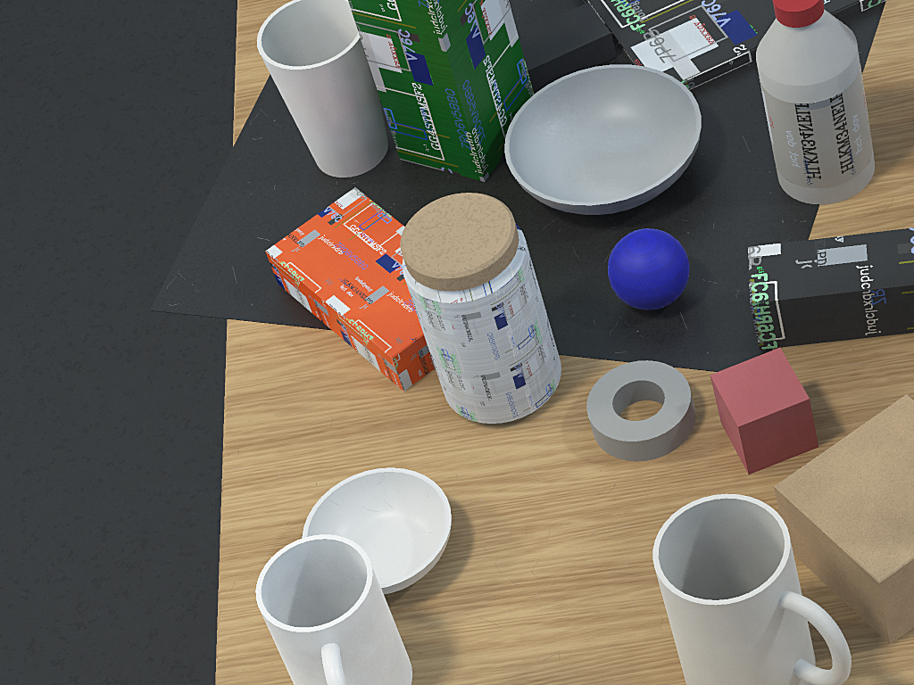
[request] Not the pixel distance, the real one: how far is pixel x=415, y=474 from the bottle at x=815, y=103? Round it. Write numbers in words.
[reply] thirty-four centimetres
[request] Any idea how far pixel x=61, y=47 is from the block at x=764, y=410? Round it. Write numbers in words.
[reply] two hundred two centimetres
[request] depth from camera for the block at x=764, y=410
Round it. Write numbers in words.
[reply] one hundred fifty-nine centimetres
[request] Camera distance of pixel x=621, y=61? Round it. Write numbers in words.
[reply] one hundred eighty-eight centimetres
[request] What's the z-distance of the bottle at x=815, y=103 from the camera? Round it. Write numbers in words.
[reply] one hundred sixty-nine centimetres
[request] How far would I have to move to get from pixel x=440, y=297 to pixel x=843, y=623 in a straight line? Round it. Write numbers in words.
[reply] thirty centimetres
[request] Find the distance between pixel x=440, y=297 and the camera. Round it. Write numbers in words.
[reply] one hundred sixty centimetres
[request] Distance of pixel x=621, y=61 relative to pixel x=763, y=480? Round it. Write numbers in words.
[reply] thirty-nine centimetres
